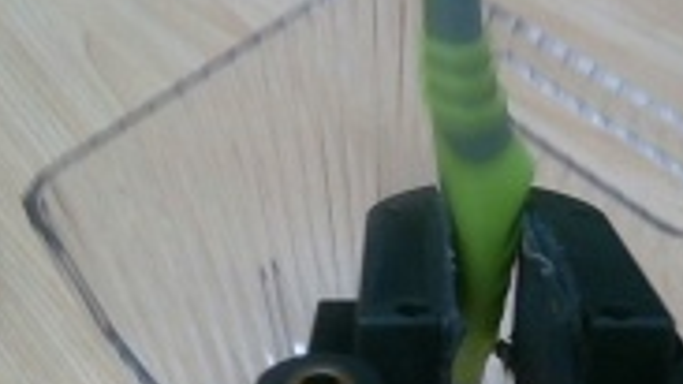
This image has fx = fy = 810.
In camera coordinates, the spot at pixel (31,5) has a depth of 371mm.
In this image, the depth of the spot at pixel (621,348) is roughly 73mm.
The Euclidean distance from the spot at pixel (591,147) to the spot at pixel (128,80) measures 230mm.
